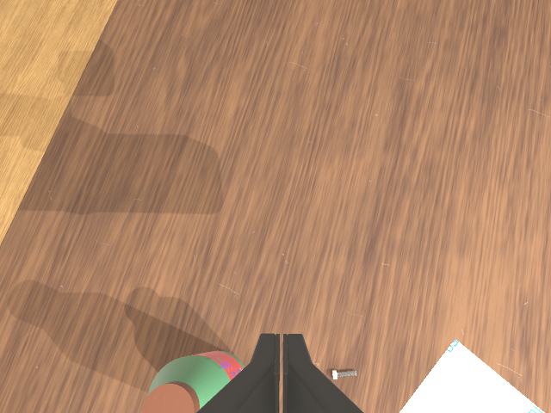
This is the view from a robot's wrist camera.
Operator: How much distance lies between the bottle seen at <190, 382> and the bolt seen at <343, 373>, point to point, in centimeters? Just the number.
Robot: 15.5
Operator: ok so the bottle seen at <190, 382> and the bolt seen at <343, 373>, which one is further away from the camera in this shot
Robot: bolt
Operator: Could you tell me how far apart the point at <170, 281> and the point at <425, 363> really are, in centimeters? Just the number.
Robot: 24.3
Operator: Camera distance of the point at <25, 253>, in centimeters? Just the number.
Robot: 41.3
Operator: What's the depth to the point at <504, 322>, in centimeters? Just the number.
Robot: 36.4
Operator: Report the depth value at the point at <184, 348>. Measure in centimeters. Just the number.
Robot: 37.5
Operator: Between the point at <294, 116> and the point at <425, 363>, which is nearer the lens?
Robot: point at <425, 363>
Operator: Any idea how far the point at <504, 322> is from the point at <184, 348>, in centimeters? Just the number.
Robot: 28.8
